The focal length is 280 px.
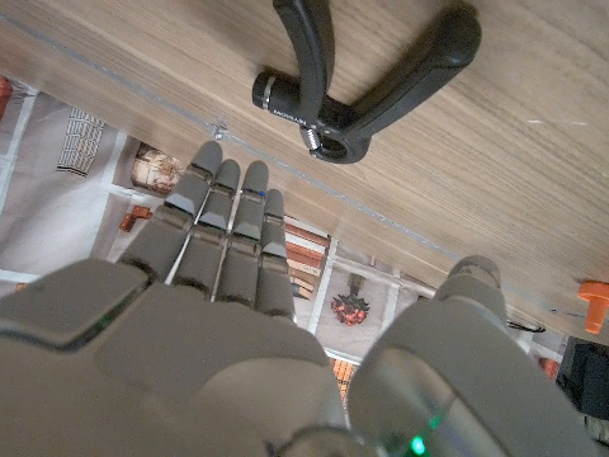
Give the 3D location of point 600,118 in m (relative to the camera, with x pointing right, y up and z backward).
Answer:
(0.146, 0.050, -0.162)

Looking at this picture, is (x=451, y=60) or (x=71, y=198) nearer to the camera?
(x=451, y=60)

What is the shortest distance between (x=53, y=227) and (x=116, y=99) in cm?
31.4

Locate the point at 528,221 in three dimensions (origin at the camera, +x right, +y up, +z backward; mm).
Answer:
(201, 5, -283)

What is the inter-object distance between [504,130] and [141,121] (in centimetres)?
47.5

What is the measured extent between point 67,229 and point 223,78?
20.17 inches

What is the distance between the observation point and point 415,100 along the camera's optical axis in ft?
0.53

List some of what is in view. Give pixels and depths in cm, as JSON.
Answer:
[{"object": "grip strengthener", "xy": [399, 89], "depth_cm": 16.1}]

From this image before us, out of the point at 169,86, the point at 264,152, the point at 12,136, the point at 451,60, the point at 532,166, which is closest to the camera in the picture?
the point at 451,60

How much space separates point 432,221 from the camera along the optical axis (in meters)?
0.37

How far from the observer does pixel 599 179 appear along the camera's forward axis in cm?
20.2

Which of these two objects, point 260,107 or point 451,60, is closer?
point 451,60

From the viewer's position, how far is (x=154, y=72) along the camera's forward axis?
28.0cm

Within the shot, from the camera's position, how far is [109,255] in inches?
21.27

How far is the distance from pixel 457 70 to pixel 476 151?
0.10 m

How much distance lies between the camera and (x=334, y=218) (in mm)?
535

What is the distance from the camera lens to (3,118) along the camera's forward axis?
0.50 m

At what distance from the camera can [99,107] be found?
1.500ft
